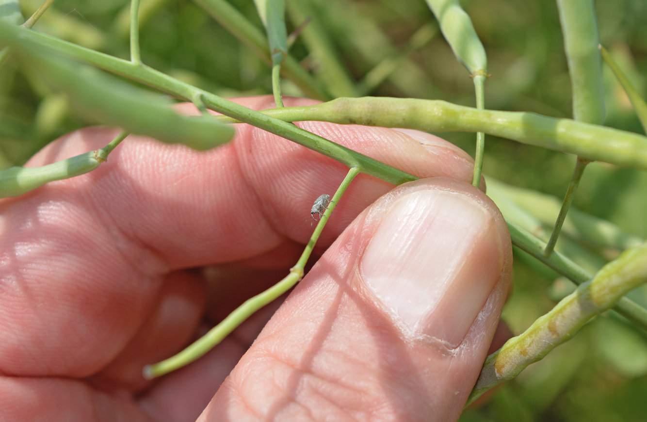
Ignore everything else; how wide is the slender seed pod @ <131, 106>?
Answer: 0.2 inches
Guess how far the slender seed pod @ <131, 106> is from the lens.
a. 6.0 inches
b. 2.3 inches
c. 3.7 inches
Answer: c
